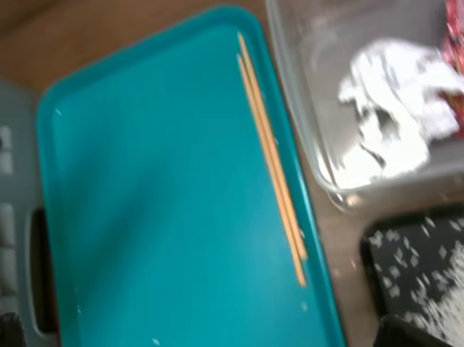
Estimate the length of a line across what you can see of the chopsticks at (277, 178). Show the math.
Real size ≈ 26.6 cm
Opposite edges: (238, 33), (306, 282)
Apparent size = √((306 − 238)² + (282 − 33)²) = 258 px
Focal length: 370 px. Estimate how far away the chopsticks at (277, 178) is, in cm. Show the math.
Depth = focal length × real size / apparent size = 370 × 26.6 / 258 = 38.1 cm
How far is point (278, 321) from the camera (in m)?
0.34
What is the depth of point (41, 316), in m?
0.43
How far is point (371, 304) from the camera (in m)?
0.32
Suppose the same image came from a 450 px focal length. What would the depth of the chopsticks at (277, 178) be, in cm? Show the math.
Depth = focal length × real size / apparent size = 450 × 26.6 / 258 = 46.4 cm
